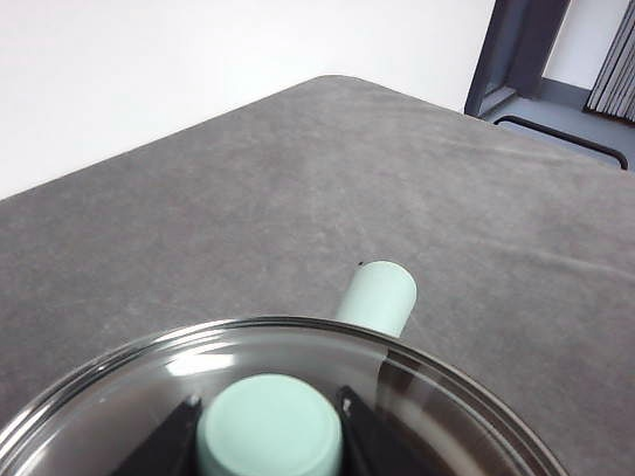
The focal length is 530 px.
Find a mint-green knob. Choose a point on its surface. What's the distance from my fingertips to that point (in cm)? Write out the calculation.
Where the fingertips would meet: at (273, 408), depth: about 12.3 cm
Mint-green knob: at (269, 432), depth: about 10.1 cm
Ahead = object depth - fingertip depth = 10.1 - 12.3 = -2.2 cm
Right of the fingertips: about -0.1 cm
Down from the fingertips: about -0.1 cm
Straight-line distance = sqrt(ahead^2 + right^2 + down^2) = sqrt((-2.2)^2 + (-0.1)^2 + (-0.1)^2) = 2.2 cm
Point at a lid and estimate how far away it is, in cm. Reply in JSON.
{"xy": [77, 432], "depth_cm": 15.3}
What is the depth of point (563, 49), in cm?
281.8
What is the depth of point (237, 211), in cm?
51.0
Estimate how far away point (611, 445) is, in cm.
33.3
